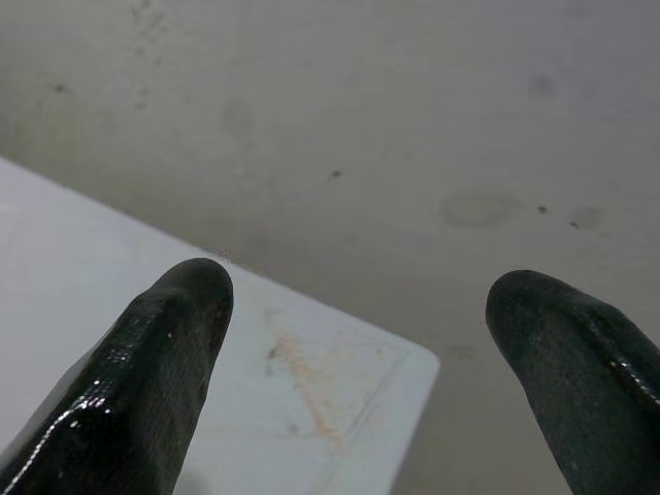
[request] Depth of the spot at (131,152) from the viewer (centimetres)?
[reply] 80.0 centimetres
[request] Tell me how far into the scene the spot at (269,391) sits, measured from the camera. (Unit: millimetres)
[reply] 282 millimetres
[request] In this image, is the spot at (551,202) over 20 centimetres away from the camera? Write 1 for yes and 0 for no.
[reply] 1
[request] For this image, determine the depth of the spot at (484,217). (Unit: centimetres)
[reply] 46.3 centimetres
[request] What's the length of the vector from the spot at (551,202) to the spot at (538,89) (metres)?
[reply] 0.116 metres
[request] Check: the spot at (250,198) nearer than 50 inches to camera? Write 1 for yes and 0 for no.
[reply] 1
